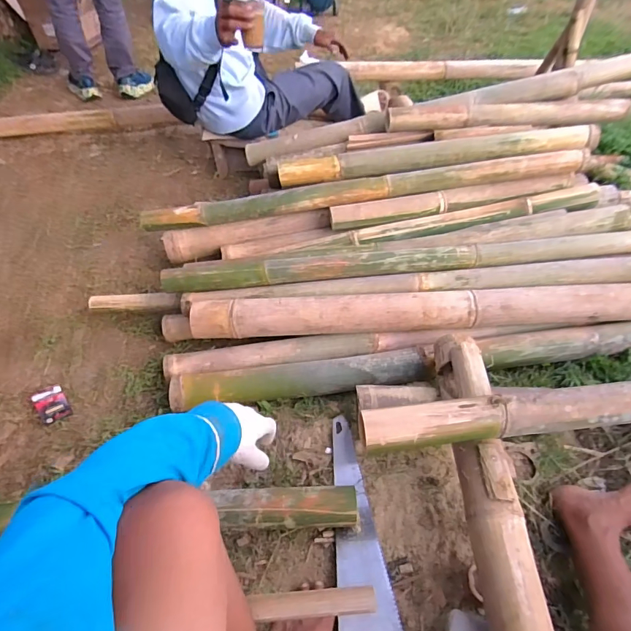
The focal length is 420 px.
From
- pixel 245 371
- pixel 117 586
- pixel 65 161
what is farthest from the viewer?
pixel 65 161

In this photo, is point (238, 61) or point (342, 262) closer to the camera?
point (342, 262)

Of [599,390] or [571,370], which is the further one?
[571,370]

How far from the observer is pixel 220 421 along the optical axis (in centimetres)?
54.8

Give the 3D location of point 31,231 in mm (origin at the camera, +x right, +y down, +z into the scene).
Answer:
(-1012, -294, 1608)

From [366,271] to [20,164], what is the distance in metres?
1.81

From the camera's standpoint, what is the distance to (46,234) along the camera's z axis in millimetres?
1592

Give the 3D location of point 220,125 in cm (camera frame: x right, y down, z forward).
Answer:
(-35.6, -71.9, 171.2)

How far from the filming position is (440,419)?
68.0cm

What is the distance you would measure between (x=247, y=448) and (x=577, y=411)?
553 mm

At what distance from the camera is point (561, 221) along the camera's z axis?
43.01 inches

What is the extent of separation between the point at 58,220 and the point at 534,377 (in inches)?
66.92

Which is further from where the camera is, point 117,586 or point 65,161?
point 65,161

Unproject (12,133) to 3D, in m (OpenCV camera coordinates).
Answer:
(-1.447, -0.863, 2.206)

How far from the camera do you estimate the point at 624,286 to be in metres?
0.98

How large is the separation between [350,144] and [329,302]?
26.20 inches

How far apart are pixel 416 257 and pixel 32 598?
37.73 inches

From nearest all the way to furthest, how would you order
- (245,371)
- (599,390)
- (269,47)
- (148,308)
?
(599,390) < (245,371) < (148,308) < (269,47)

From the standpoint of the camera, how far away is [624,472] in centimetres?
85.3

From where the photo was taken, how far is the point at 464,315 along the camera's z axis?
98.9 centimetres

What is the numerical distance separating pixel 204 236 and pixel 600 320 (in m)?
1.11

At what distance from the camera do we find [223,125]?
5.604 ft

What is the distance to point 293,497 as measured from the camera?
0.75 m
